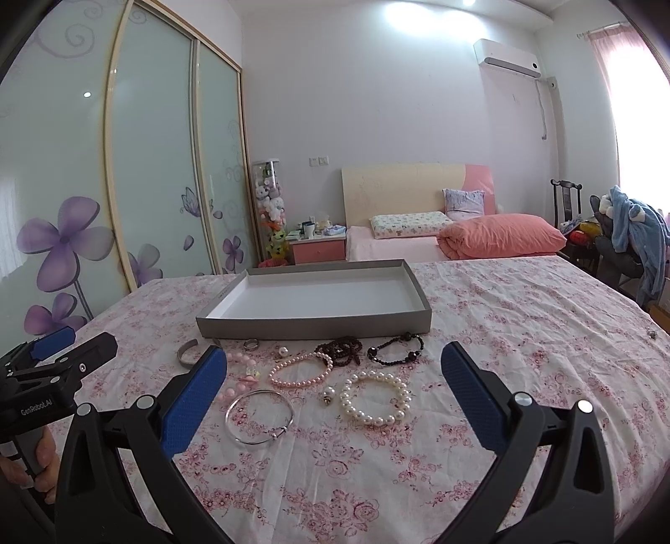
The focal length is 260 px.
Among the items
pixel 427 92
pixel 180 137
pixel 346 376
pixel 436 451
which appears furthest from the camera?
pixel 427 92

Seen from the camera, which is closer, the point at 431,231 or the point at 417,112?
the point at 431,231

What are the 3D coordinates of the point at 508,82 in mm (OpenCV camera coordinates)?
(1892, -2051, 1728)

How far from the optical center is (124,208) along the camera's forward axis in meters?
0.854

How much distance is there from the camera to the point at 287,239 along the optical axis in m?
2.116

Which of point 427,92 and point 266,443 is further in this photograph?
point 427,92

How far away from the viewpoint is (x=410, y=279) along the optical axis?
0.434 m

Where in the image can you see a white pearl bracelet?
(375,397)

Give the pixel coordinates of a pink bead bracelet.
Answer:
(300, 372)

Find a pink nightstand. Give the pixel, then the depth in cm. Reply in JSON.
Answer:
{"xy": [318, 248], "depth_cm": 213.3}

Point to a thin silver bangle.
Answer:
[260, 416]

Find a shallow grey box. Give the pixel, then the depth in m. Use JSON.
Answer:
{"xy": [314, 327], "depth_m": 0.315}

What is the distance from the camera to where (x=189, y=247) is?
1.406m

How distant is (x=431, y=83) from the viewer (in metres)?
1.870

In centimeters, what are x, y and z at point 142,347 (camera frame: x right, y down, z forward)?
(-30.6, 12.1, 31.5)

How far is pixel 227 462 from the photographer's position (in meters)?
0.157

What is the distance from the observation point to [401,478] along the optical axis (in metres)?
0.138

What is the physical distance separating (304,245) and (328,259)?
0.227 metres

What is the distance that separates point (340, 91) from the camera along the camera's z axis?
1.973m

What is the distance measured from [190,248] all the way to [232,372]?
4.558 ft

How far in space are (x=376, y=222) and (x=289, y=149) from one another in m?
1.068

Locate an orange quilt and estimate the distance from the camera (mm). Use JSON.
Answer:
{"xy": [498, 236], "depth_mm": 1111}

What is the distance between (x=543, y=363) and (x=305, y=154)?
7.804 feet
